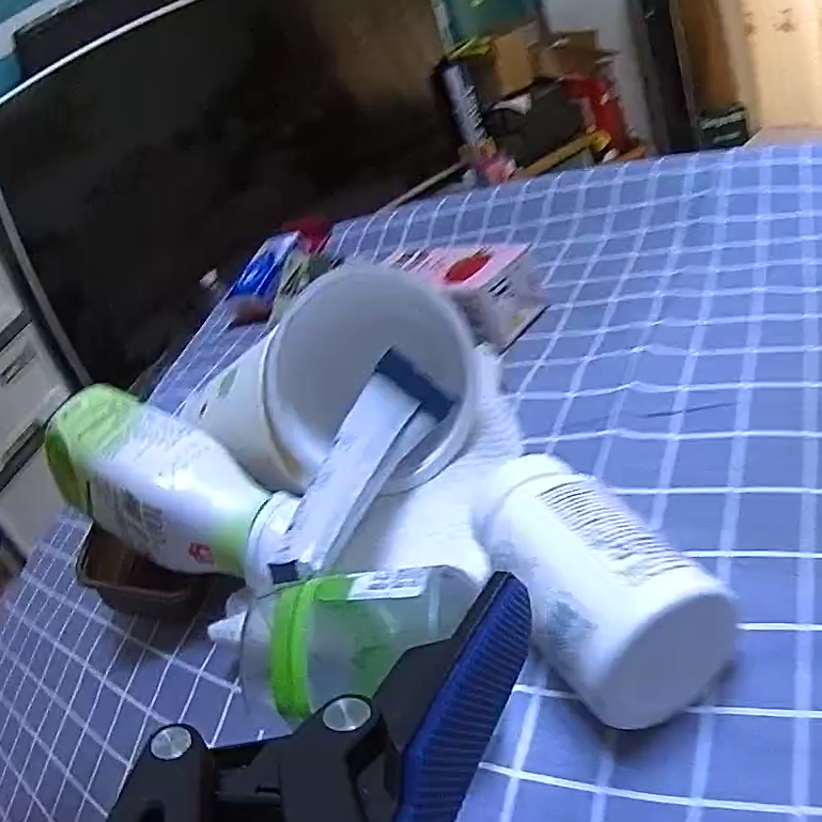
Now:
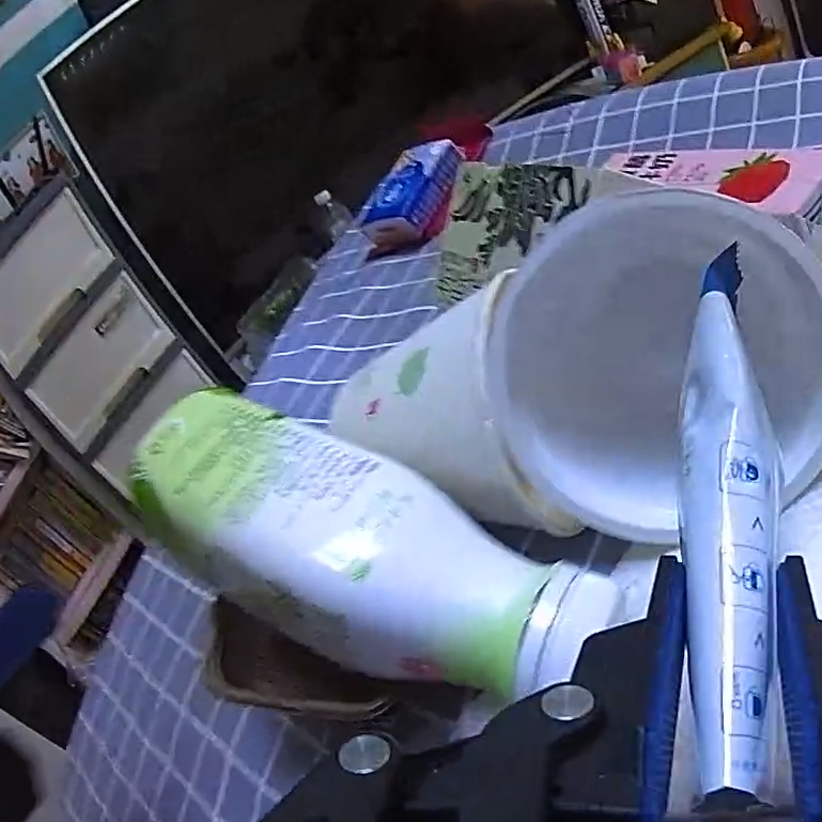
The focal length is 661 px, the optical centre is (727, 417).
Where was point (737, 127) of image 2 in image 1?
[500, 230]
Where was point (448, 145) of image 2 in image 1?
[297, 237]
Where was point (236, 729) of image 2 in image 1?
[92, 647]
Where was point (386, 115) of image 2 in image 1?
[276, 205]
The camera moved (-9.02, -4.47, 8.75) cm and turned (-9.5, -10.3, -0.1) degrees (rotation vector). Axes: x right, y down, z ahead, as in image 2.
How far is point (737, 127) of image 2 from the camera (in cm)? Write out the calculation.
Same point in image 1: (500, 230)
Lens distortion: too large to triangulate
Estimated depth ≈ 35.1 cm
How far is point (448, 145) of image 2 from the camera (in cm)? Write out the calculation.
Same point in image 1: (297, 237)
Lens distortion: too large to triangulate
Estimated depth ≈ 41.8 cm
